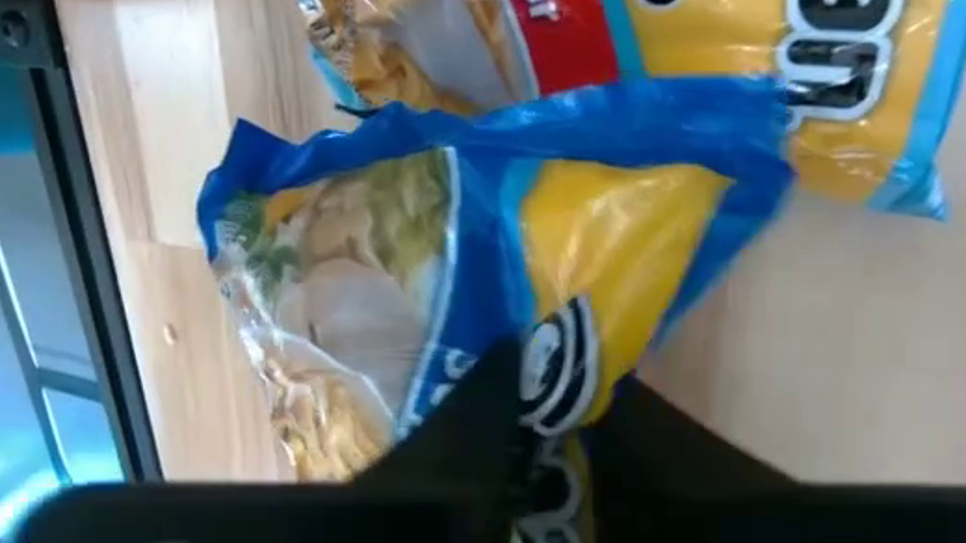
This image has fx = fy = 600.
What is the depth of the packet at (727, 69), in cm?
9.2
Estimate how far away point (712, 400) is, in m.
0.13
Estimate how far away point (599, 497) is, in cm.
8.1
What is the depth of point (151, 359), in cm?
19.9
